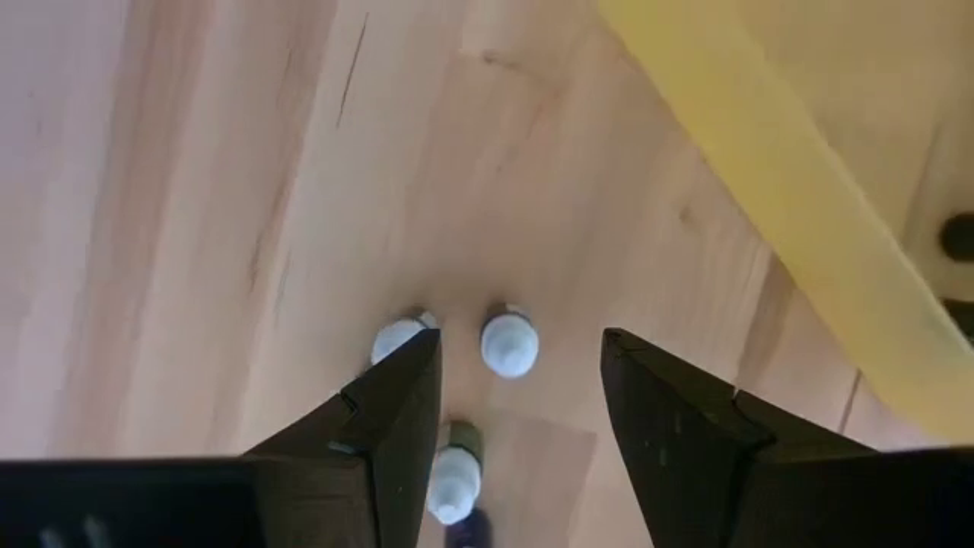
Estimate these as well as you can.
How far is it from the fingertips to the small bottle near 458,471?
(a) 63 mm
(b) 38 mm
a
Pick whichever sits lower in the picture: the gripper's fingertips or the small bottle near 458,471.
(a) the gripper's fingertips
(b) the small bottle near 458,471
b
